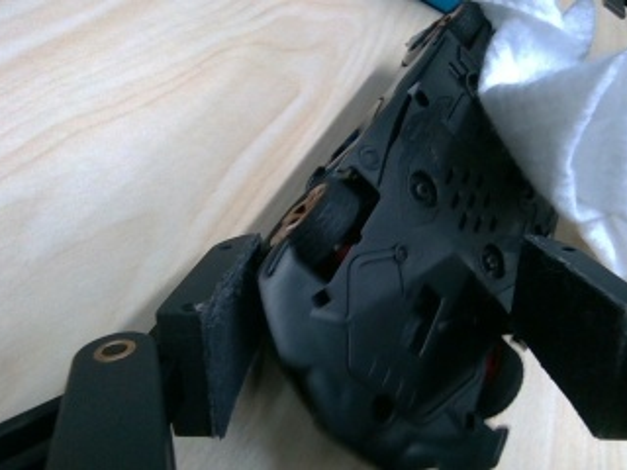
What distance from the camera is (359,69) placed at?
168 mm

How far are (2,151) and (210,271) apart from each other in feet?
0.220

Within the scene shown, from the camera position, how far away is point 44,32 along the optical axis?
0.126m

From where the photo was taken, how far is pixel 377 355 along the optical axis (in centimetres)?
7.4

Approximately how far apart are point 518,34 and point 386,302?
0.272ft

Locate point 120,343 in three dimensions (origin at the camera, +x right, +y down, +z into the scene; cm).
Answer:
(-2.9, 1.6, 6.6)

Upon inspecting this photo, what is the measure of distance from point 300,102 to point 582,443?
0.142 metres

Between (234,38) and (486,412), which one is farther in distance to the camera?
(234,38)

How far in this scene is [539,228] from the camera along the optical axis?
103 mm

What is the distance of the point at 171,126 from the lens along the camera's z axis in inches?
4.94

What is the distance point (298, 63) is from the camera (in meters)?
0.157

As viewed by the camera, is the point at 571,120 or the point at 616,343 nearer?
the point at 616,343

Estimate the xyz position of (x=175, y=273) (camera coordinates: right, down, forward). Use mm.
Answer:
(-33, 9, 106)

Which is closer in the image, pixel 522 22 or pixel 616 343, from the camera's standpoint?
pixel 616 343

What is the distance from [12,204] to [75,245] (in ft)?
0.053

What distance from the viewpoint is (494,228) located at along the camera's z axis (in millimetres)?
93

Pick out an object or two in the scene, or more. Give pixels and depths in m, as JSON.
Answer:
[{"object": "black toy car chassis", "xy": [408, 245], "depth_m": 0.083}]

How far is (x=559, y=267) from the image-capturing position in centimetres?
7.3
